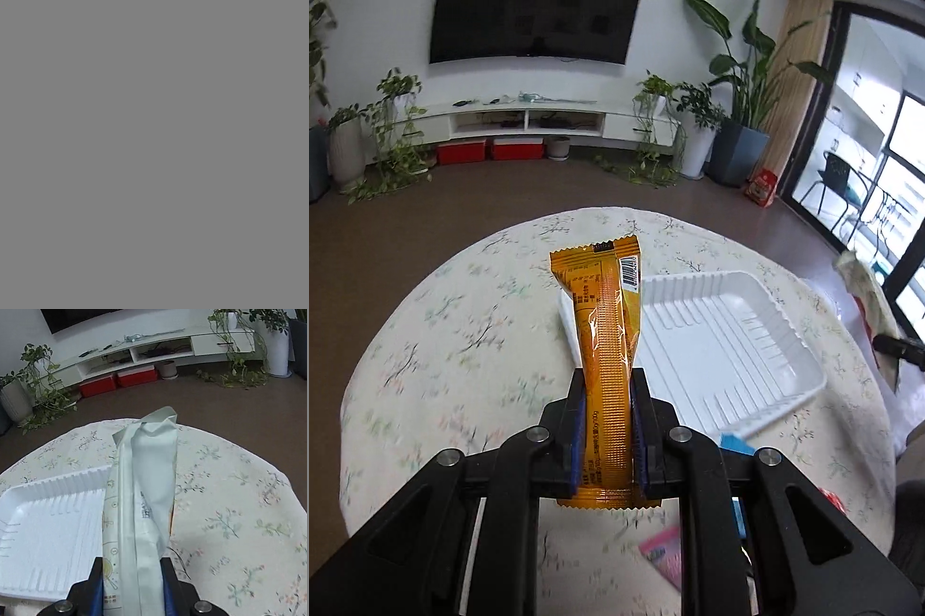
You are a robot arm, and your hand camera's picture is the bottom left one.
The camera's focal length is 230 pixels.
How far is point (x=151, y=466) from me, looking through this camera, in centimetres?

12.4 cm

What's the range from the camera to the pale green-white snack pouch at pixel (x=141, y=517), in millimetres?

105 mm

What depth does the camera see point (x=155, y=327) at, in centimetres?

182.2 cm

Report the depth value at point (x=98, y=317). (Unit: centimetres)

173.8 cm

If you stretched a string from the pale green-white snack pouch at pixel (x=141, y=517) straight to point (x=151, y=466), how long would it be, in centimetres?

3.0 cm

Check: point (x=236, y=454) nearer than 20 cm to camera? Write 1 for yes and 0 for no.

0

